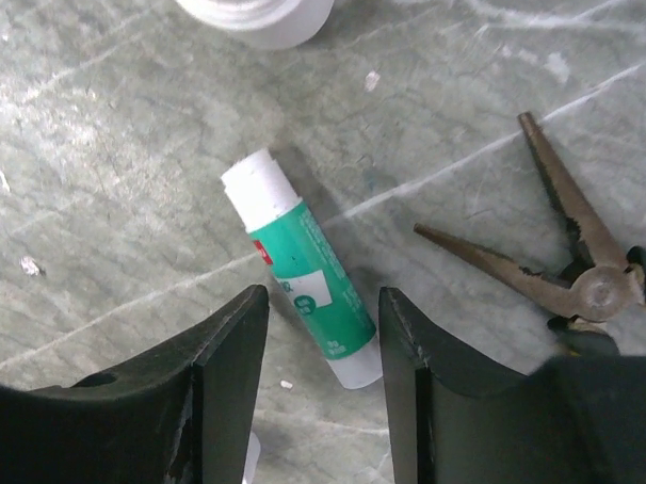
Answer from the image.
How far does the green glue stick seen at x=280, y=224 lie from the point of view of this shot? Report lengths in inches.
5.2 inches
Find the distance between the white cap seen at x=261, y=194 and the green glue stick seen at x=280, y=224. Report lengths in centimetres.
1.0 centimetres
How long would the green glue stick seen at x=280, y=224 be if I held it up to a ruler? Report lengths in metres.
0.080 metres
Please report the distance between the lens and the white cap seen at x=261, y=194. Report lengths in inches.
5.1 inches
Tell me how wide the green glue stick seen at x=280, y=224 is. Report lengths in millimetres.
18 millimetres
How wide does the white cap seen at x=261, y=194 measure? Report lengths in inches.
0.7 inches
